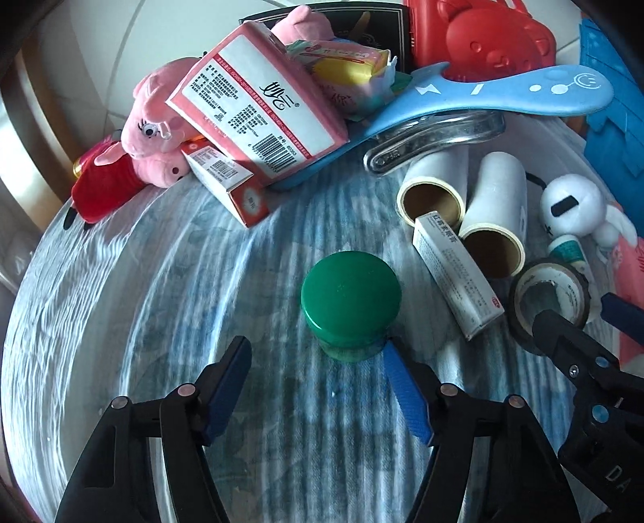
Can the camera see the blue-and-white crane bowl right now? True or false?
False.
Find the green-capped jar. Give the pixel, then the depth in cm.
x=351, y=298, 9 cm
